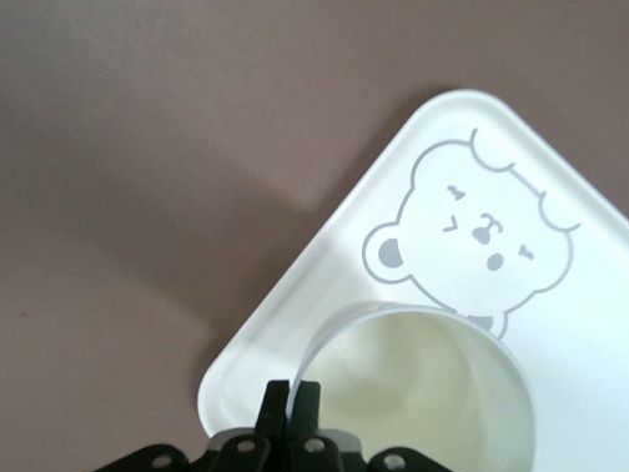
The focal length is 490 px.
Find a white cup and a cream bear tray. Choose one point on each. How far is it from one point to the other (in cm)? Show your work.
White cup: pixel (413, 376), depth ~ 22.2 cm
Cream bear tray: pixel (469, 220), depth ~ 24.6 cm
Gap in the image plane ~ 8.0 cm
Depth gap = 24.6 - 22.2 = 2.4 cm
Total distance = sqrt(gap in the image plane**2 + depth gap**2) = sqrt(8.0**2 + 2.4**2) = 8.4 cm
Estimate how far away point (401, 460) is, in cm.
11.2
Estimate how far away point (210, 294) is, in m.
0.24
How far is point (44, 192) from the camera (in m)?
0.23
